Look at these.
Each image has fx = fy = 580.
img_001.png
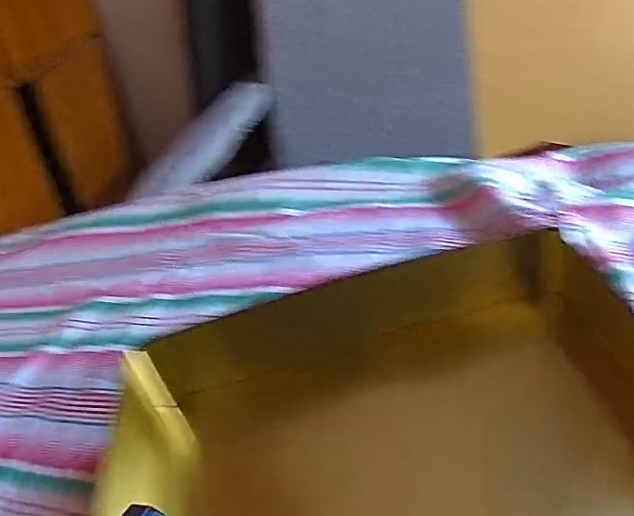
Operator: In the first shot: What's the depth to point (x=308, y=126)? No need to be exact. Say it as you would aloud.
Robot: forty-two inches
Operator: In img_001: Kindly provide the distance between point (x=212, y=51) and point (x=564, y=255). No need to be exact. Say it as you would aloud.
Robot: thirty-eight inches
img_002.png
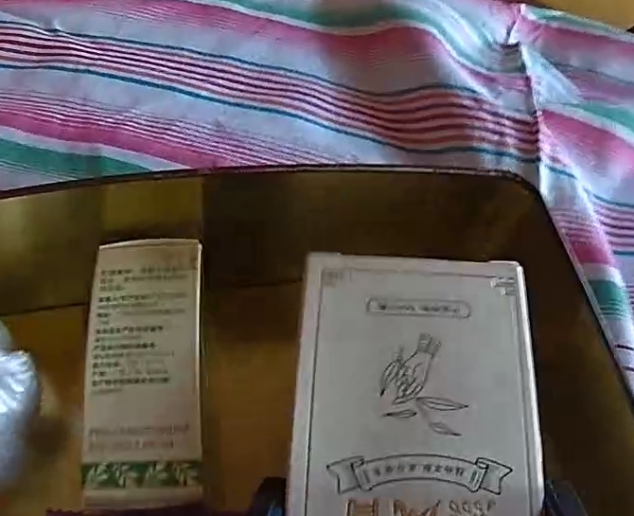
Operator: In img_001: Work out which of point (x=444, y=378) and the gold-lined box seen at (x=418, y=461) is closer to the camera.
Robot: the gold-lined box seen at (x=418, y=461)
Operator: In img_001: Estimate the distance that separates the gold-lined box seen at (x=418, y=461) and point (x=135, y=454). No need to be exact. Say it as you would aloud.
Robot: six inches
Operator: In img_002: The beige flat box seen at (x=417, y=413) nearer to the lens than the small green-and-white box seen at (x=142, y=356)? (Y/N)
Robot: Y
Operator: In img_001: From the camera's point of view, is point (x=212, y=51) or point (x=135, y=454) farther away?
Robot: point (x=212, y=51)
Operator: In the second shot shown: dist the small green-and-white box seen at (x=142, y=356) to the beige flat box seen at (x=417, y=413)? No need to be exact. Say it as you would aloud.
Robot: three inches
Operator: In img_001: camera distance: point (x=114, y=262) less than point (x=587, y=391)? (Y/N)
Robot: N
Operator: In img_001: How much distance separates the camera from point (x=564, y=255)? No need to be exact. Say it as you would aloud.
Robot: thirteen inches
